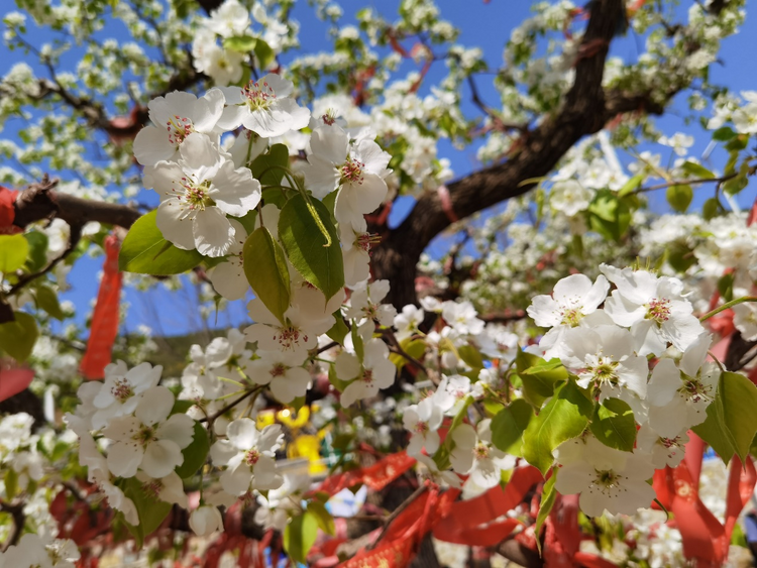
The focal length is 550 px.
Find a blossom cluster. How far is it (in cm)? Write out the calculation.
Pixel: (628, 376)
Opposite edges: (624, 269), (630, 512)
Size in the image = √((630 - 624)² + (512 - 269)²) = 243 px
Physical size ≈ 10.3 cm
Depth = focal length · physical size / size in the image = 550 · 10.3 / 243 = 23.3 cm
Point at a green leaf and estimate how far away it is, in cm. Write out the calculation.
Pixel: (312, 244)
Opposite edges: (292, 198), (333, 295)
Size in the image = √((333 - 292)² + (295 - 198)²) = 105 px
Physical size ≈ 4.2 cm
Depth = focal length · physical size / size in the image = 550 · 4.2 / 105 = 22.0 cm
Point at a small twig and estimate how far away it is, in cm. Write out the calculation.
Pixel: (686, 183)
Opposite edges: (634, 192), (737, 175)
Size in the image = √((737 - 634)² + (192 - 175)²) = 104 px
Physical size ≈ 8.9 cm
Depth = focal length · physical size / size in the image = 550 · 8.9 / 104 = 47.1 cm
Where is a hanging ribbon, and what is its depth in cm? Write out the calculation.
Pixel: (104, 316)
Opposite edges: (94, 379), (116, 237)
Size in the image = √((116 - 94)² + (379 - 237)²) = 144 px
Physical size ≈ 12.4 cm
Depth = focal length · physical size / size in the image = 550 · 12.4 / 144 = 47.4 cm
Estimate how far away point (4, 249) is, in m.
0.32
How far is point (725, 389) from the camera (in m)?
0.23
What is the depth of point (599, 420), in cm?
22.7
